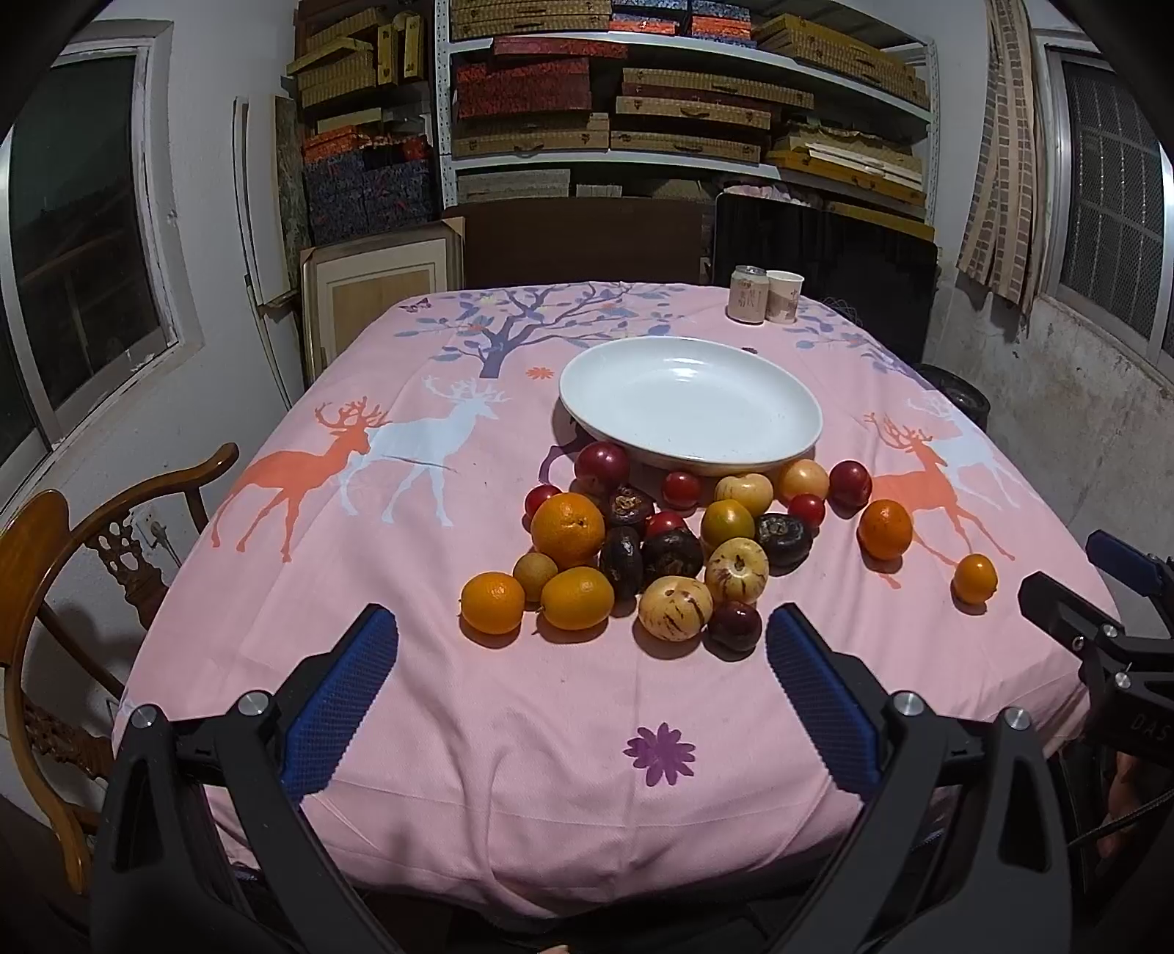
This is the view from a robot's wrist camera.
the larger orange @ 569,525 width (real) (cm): 4.5
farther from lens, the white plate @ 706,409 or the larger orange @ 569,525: white plate
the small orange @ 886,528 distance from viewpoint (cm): 26.9
